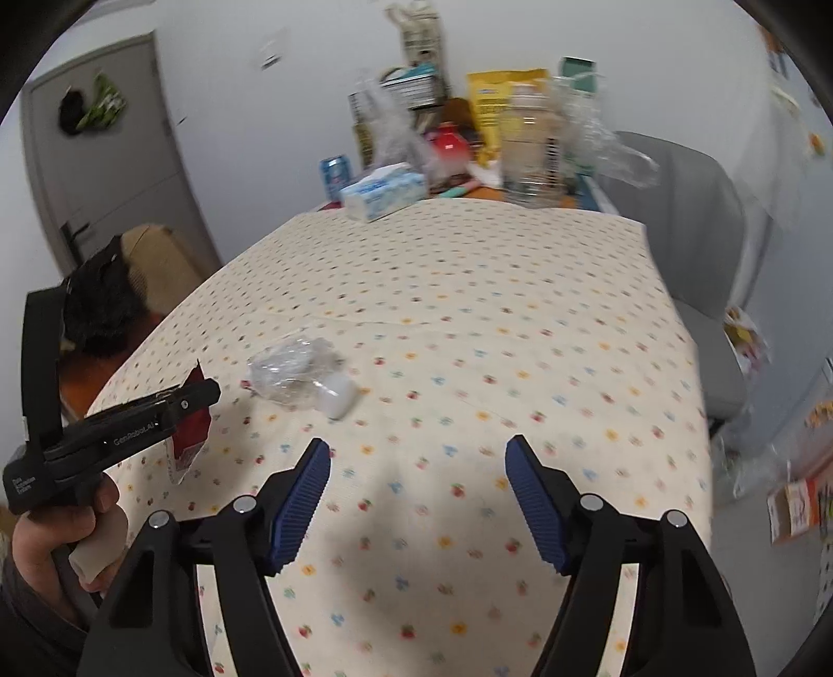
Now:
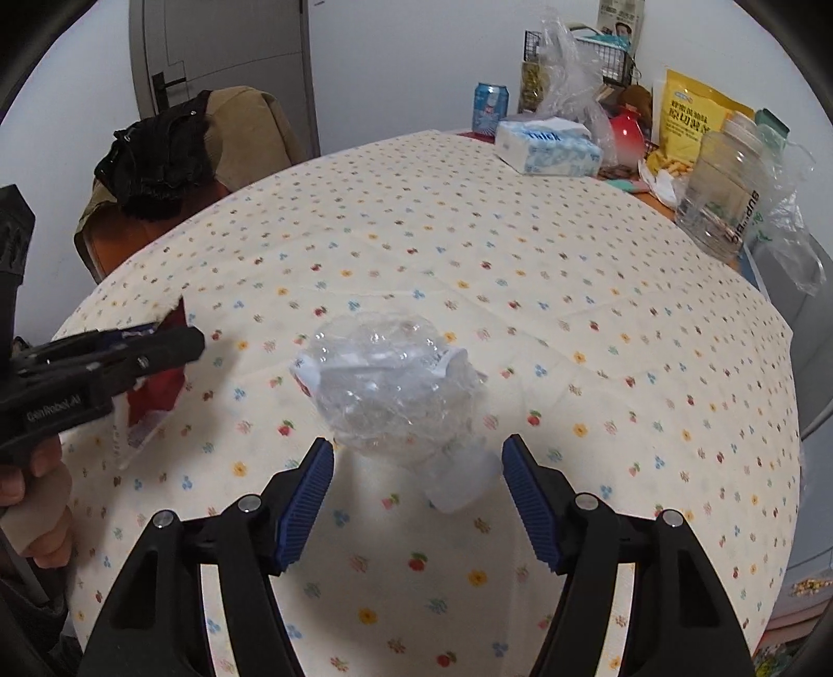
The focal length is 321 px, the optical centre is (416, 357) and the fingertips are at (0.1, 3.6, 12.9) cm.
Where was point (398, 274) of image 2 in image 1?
[290, 322]
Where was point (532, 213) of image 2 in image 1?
[373, 249]
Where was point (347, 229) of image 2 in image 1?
[254, 310]
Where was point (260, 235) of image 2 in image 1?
[200, 333]
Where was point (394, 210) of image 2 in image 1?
[281, 287]
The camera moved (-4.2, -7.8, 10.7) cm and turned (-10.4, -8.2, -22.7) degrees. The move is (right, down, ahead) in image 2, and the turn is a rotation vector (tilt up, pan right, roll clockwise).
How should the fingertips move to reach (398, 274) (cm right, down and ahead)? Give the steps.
In image 1: (290, 322)
Lens distortion: too large to triangulate
Depth ≈ 21.6 cm
Right of the camera = (x − centre x) × depth / focal length = (398 − 416) × 21.6 / 321 = -1.2 cm
Down from the camera = (y − centre y) × depth / focal length = (274 − 357) × 21.6 / 321 = -5.6 cm
Offset = (right, down, depth) − fingertips = (-1.2, -5.6, 21.6) − (0.1, 3.6, 12.9) = (-1.3, -9.2, 8.7) cm
Between the fingers? no
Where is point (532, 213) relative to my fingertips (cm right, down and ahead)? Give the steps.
In image 1: (373, 249)
Lens distortion: too large to triangulate
Depth ≈ 28.3 cm
Right of the camera ≈ 11.6 cm
Down from the camera ≈ -14.4 cm
Offset = (right, down, depth) − fingertips = (11.6, -14.4, 28.3) − (0.1, 3.6, 12.9) = (11.5, -18.0, 15.4) cm
Between the fingers? no
